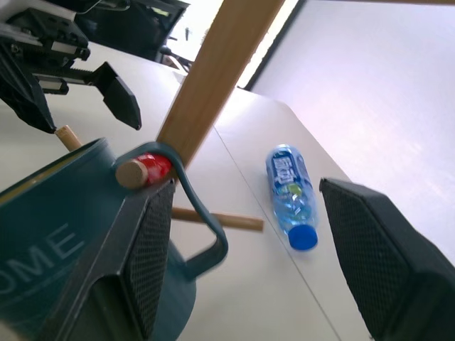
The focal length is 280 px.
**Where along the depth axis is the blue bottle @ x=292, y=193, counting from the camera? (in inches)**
16 inches

